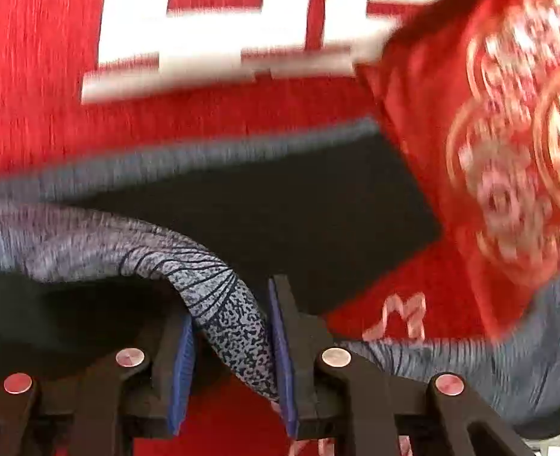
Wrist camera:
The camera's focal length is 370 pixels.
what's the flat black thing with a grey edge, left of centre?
a piece of dark cloth
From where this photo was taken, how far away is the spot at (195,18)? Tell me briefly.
Estimated at 21 cm.
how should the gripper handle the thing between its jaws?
Keep a gentle but firm pinch and lift slowly so the soft fabric doesn't slip or snag.
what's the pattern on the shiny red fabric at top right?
It has a pale gold floral design with curling, rounded shapes.
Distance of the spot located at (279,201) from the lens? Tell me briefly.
I'd estimate 27 cm.
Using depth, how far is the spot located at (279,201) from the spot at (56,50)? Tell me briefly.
Best guess: 19 cm.
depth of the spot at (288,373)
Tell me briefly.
I'd say 8 cm.
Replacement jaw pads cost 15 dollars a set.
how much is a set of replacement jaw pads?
A set costs 15 dollars.
